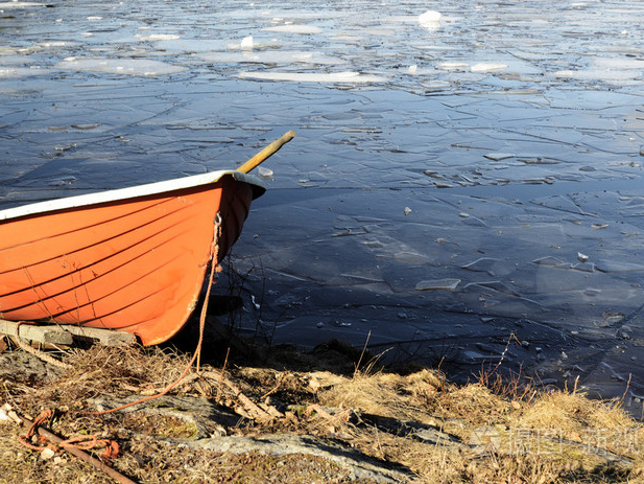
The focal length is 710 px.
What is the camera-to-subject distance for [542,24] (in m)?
18.1

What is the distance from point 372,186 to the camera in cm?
645

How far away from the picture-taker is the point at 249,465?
255 cm

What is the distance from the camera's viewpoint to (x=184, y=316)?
11.4 feet

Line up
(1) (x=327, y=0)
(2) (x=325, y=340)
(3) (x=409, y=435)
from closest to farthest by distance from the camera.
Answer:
(3) (x=409, y=435) → (2) (x=325, y=340) → (1) (x=327, y=0)

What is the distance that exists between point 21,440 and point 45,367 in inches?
34.9

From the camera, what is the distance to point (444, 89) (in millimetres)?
10321

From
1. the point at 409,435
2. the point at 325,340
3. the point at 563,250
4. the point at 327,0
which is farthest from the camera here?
the point at 327,0

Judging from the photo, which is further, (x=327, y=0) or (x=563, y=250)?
(x=327, y=0)

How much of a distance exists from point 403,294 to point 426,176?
7.60 feet

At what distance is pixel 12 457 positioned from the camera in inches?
100

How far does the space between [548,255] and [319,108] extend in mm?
4758

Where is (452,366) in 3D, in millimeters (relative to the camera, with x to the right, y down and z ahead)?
(726, 692, 3948)

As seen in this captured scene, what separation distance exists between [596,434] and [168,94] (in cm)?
815

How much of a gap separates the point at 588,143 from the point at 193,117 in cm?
458

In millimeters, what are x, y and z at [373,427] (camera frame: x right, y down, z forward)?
(215, 775, 2983)

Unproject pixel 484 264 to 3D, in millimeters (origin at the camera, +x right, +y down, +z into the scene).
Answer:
(1151, 162, 5011)

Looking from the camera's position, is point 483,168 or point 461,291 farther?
point 483,168

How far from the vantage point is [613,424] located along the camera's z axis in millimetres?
3234

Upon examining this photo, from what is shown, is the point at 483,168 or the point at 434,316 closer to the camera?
the point at 434,316

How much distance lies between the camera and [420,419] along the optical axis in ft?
10.6

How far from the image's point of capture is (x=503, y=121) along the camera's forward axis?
8516mm

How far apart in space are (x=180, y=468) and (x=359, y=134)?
233 inches
